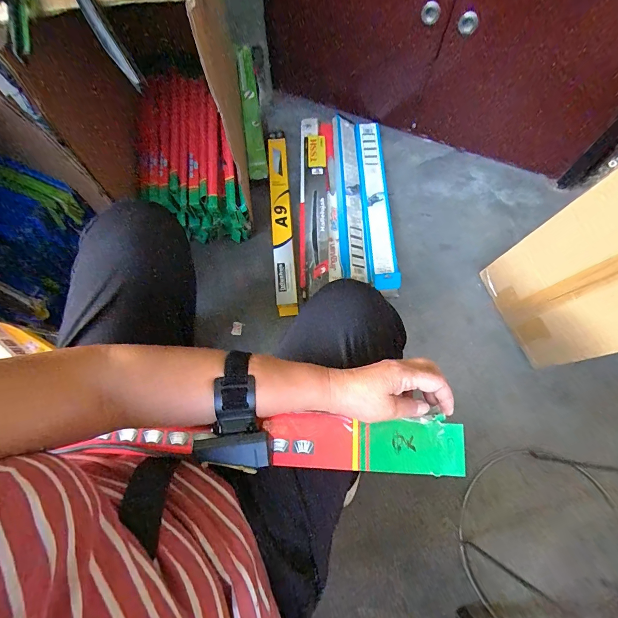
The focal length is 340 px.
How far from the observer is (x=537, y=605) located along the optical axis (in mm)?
615

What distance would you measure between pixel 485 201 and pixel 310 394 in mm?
856

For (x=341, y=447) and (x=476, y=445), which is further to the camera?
(x=476, y=445)

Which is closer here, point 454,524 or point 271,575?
point 271,575

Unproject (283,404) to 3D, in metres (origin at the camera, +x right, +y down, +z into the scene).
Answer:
(-0.023, 0.089, 0.315)

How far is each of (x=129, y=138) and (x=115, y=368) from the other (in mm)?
732

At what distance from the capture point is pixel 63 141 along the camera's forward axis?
62.5 centimetres

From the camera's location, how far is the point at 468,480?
0.701 meters

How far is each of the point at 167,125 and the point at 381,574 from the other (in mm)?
1054

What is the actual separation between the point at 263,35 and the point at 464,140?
0.657 metres

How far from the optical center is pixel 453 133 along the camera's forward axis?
3.395ft

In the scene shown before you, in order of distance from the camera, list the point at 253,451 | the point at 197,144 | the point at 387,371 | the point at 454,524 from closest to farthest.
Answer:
1. the point at 253,451
2. the point at 387,371
3. the point at 454,524
4. the point at 197,144

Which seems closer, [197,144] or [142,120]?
[142,120]

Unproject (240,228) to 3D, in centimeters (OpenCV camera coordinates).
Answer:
(-17.9, -21.0, 88.7)

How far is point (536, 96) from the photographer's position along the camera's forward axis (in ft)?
3.020

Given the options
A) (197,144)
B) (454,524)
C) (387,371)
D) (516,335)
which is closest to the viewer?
(387,371)

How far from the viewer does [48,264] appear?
786mm

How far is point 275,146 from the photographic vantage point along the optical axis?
95.5 cm

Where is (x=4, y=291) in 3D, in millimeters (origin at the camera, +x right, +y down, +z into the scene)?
(-587, -33, 654)

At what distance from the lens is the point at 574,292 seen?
617mm

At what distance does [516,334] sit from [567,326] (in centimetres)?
11.7

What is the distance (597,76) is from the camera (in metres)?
0.852

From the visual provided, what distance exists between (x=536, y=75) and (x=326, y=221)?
0.663 metres
